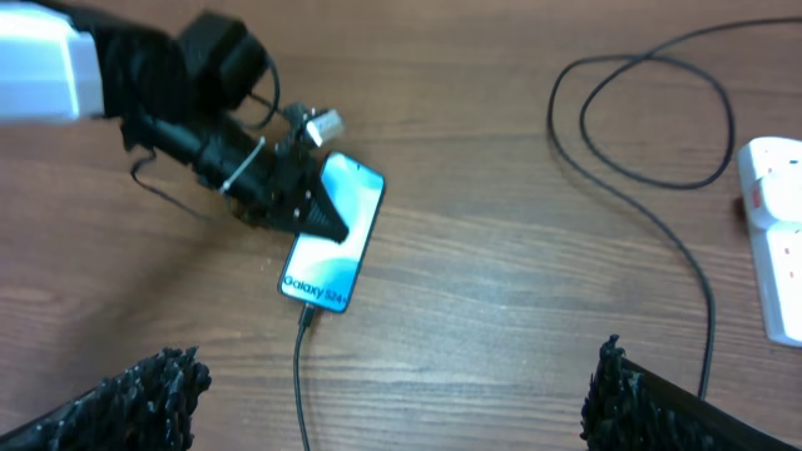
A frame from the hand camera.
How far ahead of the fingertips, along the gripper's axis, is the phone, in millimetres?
283 millimetres
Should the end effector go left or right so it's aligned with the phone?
left
